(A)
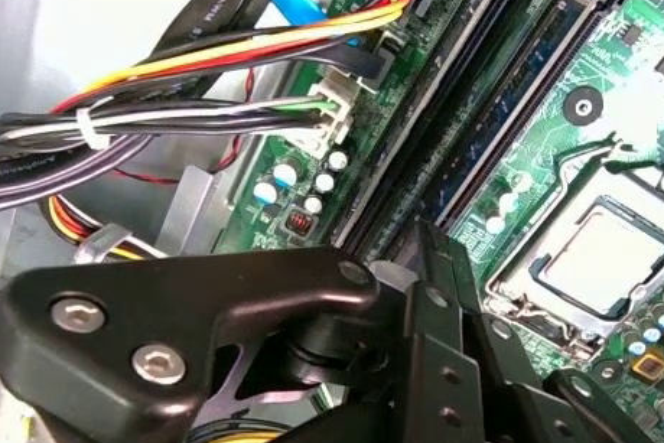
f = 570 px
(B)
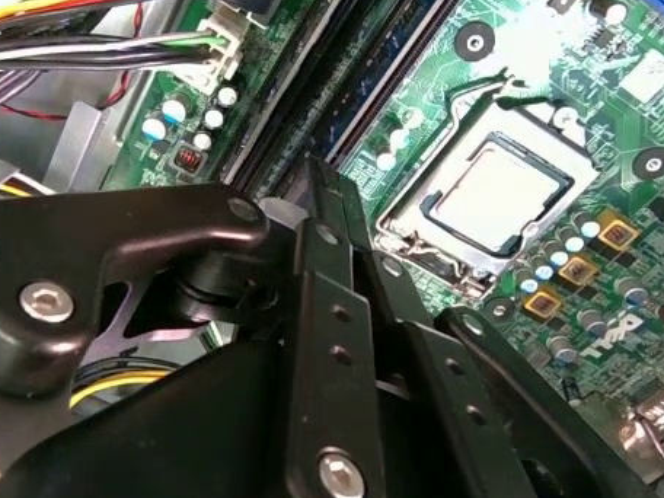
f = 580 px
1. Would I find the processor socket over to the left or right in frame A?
right
